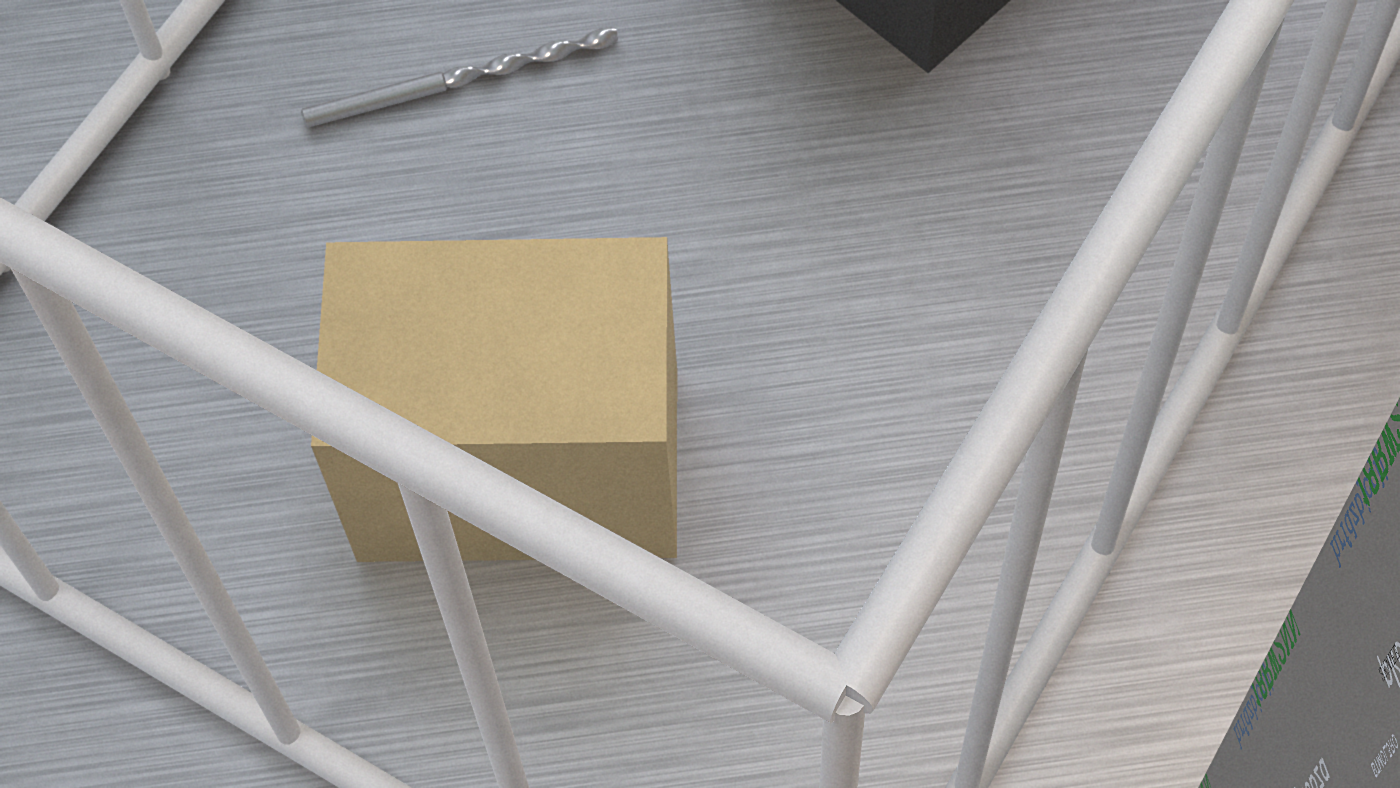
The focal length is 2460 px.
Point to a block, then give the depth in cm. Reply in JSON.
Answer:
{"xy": [510, 377], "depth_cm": 36.1}

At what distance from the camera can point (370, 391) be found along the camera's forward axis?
36.0 cm

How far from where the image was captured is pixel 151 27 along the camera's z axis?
0.426m

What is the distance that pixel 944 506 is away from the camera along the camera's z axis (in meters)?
0.223

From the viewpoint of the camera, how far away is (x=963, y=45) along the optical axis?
437 mm

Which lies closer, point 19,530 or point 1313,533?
point 19,530

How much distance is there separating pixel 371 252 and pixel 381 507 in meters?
0.039

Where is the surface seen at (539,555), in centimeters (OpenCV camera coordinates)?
(-1.5, 1.5, 22.4)

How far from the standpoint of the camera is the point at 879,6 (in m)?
0.431

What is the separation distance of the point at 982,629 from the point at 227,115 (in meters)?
0.161

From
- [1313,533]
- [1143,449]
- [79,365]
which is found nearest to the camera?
[79,365]

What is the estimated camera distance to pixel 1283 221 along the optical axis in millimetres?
412

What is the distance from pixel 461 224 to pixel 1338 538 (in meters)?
0.212

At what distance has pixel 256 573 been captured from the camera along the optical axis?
0.395 meters

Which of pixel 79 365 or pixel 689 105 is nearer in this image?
pixel 79 365

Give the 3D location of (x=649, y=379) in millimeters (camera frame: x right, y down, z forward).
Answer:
(-7, -2, 360)

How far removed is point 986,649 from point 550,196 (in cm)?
14.2

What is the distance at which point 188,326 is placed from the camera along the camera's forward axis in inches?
9.18
